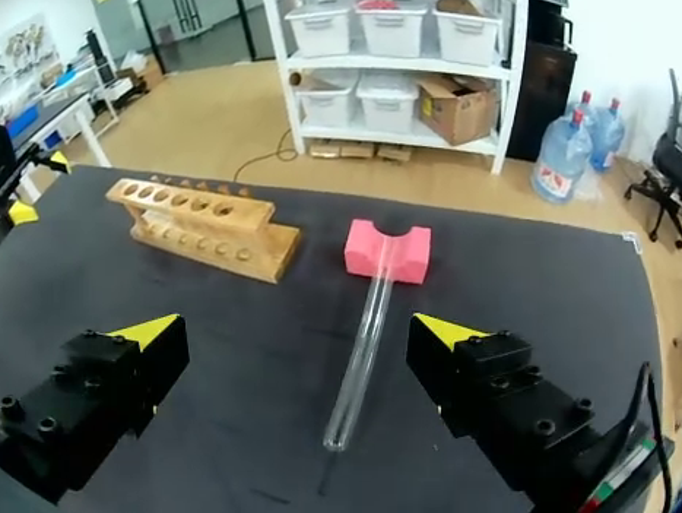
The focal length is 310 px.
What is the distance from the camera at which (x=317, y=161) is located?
5.538ft

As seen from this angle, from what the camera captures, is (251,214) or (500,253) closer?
(251,214)

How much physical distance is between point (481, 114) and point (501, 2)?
27.89 inches

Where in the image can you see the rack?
(203,225)

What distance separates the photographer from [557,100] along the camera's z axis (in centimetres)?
116.4

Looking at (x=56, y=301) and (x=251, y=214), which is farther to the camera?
(x=56, y=301)

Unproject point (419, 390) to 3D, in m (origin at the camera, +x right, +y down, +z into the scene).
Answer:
(0.070, 0.118, 0.244)

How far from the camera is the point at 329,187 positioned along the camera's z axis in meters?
1.549

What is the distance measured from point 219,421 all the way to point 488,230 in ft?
1.146

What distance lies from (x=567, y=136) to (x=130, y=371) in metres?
1.600

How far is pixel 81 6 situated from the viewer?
2155 millimetres

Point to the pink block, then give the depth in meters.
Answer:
(386,247), 0.310 meters

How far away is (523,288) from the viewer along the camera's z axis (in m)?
0.292

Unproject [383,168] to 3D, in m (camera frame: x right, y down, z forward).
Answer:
(0.232, -0.461, 1.594)

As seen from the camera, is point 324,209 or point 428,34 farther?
point 428,34

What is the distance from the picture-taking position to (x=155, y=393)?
0.075 metres

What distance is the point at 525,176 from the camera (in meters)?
1.457

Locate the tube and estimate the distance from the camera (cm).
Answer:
(359, 344), 27.6 cm

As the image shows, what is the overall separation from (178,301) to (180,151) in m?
2.070

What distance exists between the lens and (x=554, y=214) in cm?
128.9
